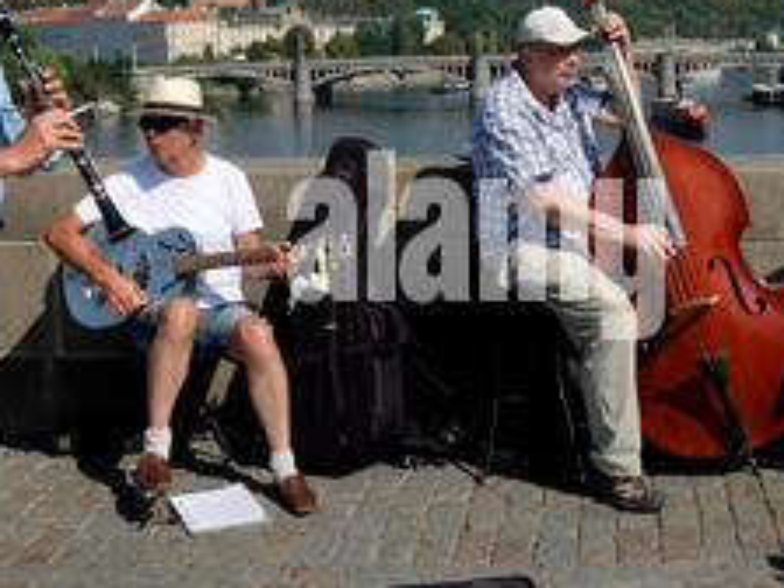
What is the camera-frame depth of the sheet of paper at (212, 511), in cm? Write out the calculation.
Edge pixels: (176, 516), (260, 501)
True size across the view ≈ 28.2 cm
Apparent size = √((260 - 176)² + (516 - 501)²) = 85 px
Focal length ≈ 1560 px
Depth = focal length × true size / apparent size = 1560 × 28.2 / 85 = 517.6 cm
